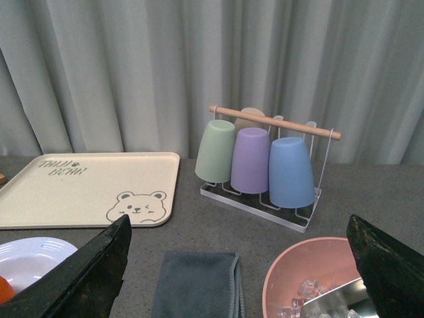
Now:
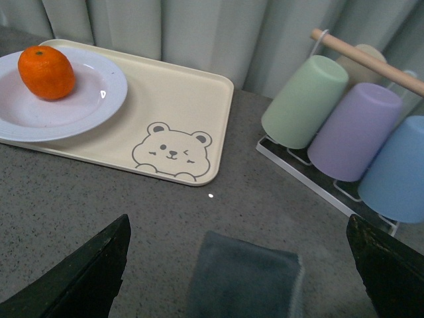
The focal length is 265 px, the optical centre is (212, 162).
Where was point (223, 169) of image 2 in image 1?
[176, 212]
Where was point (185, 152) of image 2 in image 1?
[146, 206]
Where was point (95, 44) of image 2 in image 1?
[73, 151]
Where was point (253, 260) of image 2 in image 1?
[200, 262]
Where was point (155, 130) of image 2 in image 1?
[123, 197]
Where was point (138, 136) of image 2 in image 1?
[111, 204]
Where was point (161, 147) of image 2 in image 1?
[128, 207]
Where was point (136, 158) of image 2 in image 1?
[109, 218]
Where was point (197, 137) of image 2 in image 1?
[154, 195]
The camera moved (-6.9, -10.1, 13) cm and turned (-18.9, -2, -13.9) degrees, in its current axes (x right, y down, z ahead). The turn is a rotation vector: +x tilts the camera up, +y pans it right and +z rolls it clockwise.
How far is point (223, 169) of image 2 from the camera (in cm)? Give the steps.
Same point in image 1: (176, 212)
Lens distortion: small
Corrected for the turn = (176, 212) rotated by (18.9, 2, 13.9) degrees = (185, 116)
Disparity in y = 116 - 169 = -53 px
Pixels from centre = 116 - 162 = -46 px
Depth = (focal length × move down - pixels from centre × move ahead) / disparity = (265 × (-10.1) - (-46) × 13) / (-53) = (-2676.5 - (-598)) / (-53) = -2078.5 / (-53) = 39.2 cm
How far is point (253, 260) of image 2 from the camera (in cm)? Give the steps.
Same point in image 1: (200, 262)
Lens distortion: small
Corrected for the turn = (200, 262) rotated by (18.9, 2, 13.9) degrees = (198, 167)
Disparity in y = 167 - 260 = -93 px
Pixels from centre = 167 - 162 = 5 px
Depth = (focal length × move down - pixels from centre × move ahead) / disparity = (265 × (-10.1) - 5 × 13) / (-93) = (-2676.5 - 65) / (-93) = -2741.5 / (-93) = 29.5 cm
